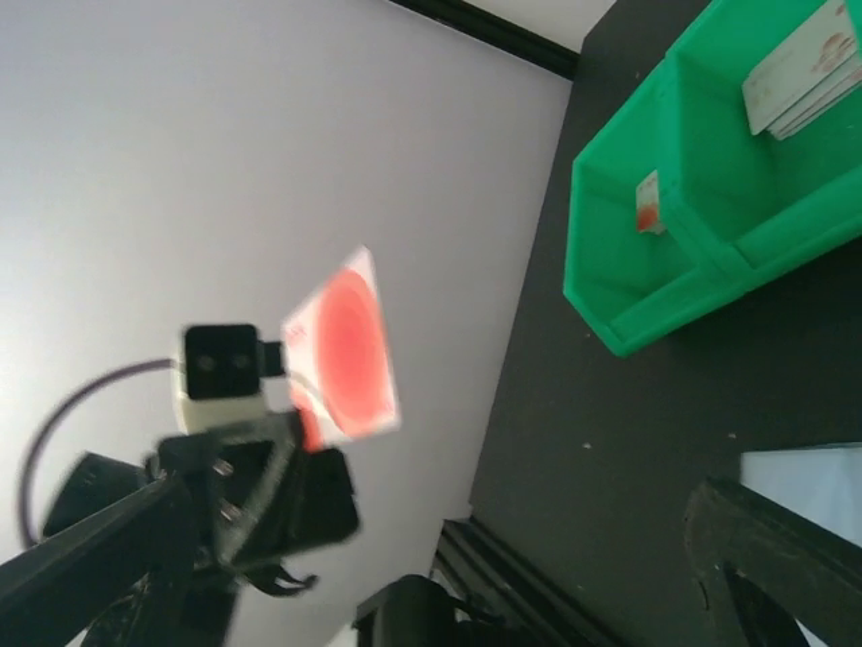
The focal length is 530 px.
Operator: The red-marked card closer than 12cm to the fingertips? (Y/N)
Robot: Y
